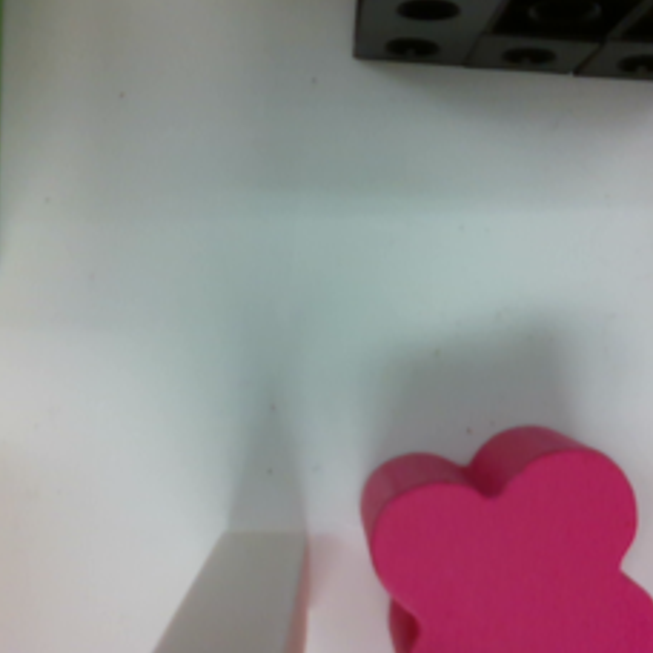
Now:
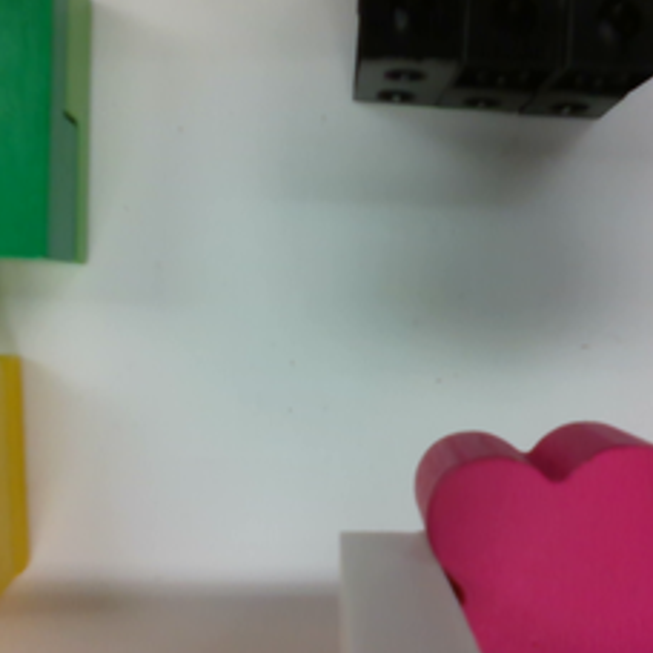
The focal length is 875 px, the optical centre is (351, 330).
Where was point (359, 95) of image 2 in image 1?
[362, 50]
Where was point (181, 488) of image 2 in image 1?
[121, 576]
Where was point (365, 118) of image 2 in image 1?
[368, 82]
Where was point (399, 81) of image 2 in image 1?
[417, 22]
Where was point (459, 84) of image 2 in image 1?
[500, 28]
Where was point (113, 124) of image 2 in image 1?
[29, 88]
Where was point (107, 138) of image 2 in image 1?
[21, 107]
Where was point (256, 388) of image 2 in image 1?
[222, 441]
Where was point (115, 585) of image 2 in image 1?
out of view
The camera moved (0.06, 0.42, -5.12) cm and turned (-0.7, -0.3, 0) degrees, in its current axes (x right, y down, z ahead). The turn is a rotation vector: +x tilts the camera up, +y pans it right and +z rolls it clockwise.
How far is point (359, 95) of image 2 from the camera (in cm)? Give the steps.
Same point in image 1: (362, 50)
Lens distortion: small
With the camera's turn undone = (362, 50) rotated by (0.7, 0.3, 0) degrees = (367, 38)
Disparity in y = 38 - 95 = -57 px
Pixels from centre = 38 - 330 = -292 px
Depth = (focal length * move down - pixels from centre * move ahead) / disparity = (875 * 0.42 - (-292) * (-5.12)) / (-57) = (367.5 - 1495.04) / (-57) = -1127.54 / (-57) = 19.8 cm
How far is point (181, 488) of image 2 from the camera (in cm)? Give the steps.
Same point in image 1: (121, 576)
Lens distortion: small
With the camera's turn undone = (121, 576) rotated by (0.7, 0.3, 0) degrees = (127, 564)
Disparity in y = 564 - 488 = 76 px
Pixels from centre = 564 - 330 = 234 px
Depth = (focal length * move down - pixels from centre * move ahead) / disparity = (875 * 0.42 - 234 * (-5.12)) / 76 = (367.5 - (-1198.08)) / 76 = 1565.58 / 76 = 20.6 cm
